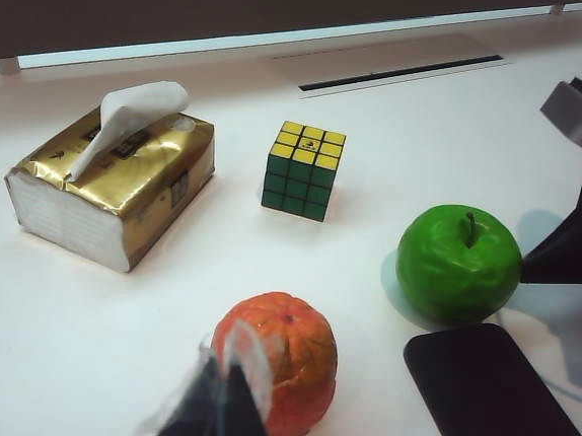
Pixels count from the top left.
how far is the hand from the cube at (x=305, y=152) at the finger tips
0.296 m
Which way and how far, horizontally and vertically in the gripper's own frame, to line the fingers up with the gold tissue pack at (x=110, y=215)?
0.096 m to the left, 0.081 m down
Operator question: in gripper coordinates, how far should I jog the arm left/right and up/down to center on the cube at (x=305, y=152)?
0.039 m to the right, 0.075 m down
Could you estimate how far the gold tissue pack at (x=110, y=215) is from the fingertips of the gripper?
0.232 m
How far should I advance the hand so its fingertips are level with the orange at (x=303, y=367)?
0.094 m
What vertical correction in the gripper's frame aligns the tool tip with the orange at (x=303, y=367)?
0.107 m down
